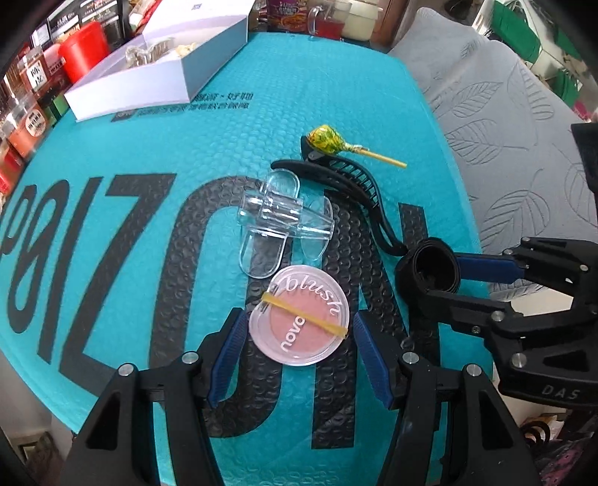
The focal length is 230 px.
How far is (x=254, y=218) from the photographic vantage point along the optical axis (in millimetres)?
138

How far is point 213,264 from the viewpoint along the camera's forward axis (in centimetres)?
13.5

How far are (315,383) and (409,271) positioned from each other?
0.086 meters

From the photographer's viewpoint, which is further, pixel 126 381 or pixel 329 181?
pixel 329 181

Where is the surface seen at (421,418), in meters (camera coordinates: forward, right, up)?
(0.046, 0.035, -0.047)

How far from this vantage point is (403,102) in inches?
9.00

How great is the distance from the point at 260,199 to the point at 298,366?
0.330ft

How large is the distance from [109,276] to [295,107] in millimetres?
222

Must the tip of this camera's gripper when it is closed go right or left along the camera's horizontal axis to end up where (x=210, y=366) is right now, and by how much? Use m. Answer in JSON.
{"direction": "left", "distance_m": 0.032}

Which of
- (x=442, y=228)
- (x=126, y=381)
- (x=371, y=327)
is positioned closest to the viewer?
(x=126, y=381)

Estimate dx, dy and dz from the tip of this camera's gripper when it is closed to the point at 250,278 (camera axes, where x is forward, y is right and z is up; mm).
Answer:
(5, -28, 19)

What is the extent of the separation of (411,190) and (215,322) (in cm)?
18.0

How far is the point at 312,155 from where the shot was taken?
151 millimetres

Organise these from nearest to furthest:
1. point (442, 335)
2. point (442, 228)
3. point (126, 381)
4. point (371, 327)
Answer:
point (126, 381)
point (371, 327)
point (442, 335)
point (442, 228)

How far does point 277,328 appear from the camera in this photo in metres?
0.115

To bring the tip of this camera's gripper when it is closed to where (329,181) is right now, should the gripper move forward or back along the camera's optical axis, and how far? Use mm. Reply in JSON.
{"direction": "forward", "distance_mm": 26}

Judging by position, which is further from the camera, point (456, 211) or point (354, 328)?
point (456, 211)

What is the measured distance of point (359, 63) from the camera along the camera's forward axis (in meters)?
0.258

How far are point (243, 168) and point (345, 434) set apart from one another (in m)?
0.194

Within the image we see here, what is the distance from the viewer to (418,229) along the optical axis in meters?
0.162

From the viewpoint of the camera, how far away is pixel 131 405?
0.149 ft

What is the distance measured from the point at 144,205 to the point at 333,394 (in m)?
0.183

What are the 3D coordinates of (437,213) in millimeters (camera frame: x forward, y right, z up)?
(169, 120, 34)

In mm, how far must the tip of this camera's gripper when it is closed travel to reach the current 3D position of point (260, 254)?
42

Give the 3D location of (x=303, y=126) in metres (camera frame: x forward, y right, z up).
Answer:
(0.188, 0.005, 0.116)

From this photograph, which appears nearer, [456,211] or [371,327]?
[371,327]

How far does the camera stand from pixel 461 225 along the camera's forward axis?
167 millimetres
